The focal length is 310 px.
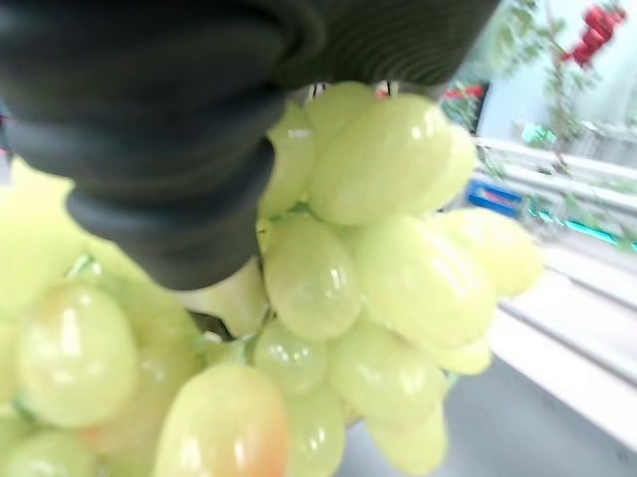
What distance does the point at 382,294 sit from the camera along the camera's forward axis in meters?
0.078

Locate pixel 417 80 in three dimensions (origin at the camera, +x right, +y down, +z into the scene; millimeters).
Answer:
(28, -43, 78)

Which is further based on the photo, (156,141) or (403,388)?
(403,388)

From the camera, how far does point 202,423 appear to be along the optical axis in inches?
2.65

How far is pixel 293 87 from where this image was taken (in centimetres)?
7.2

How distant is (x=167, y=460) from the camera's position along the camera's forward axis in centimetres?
6.6

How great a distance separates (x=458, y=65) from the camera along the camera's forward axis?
75 mm

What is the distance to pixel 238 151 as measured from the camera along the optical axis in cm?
5.2

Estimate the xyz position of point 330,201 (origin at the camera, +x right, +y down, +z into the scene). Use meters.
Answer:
(0.007, -0.013, 0.079)

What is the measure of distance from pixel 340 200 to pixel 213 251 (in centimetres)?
3.4

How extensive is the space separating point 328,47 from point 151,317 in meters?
0.079

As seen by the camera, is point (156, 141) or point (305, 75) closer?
point (156, 141)

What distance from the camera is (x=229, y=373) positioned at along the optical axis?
0.075m

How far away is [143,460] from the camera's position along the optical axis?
88 millimetres

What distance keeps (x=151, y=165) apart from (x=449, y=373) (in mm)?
112

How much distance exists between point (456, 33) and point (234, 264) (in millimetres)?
64
